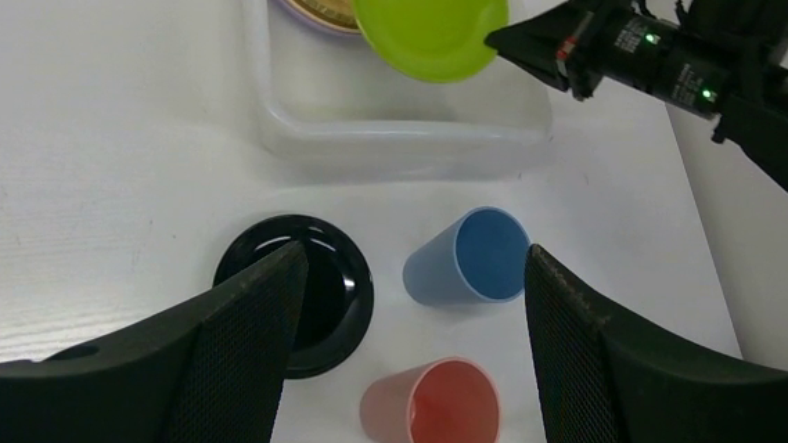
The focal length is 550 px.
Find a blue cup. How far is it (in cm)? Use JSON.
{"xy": [471, 262], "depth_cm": 55.3}
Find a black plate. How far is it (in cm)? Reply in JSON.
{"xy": [337, 309], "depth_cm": 51.8}
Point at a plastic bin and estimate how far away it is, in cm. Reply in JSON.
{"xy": [337, 105], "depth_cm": 59.6}
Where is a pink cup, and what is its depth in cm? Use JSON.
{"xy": [435, 413], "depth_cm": 50.1}
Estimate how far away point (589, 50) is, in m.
0.44
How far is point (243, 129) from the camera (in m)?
0.54
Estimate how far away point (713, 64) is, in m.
0.40
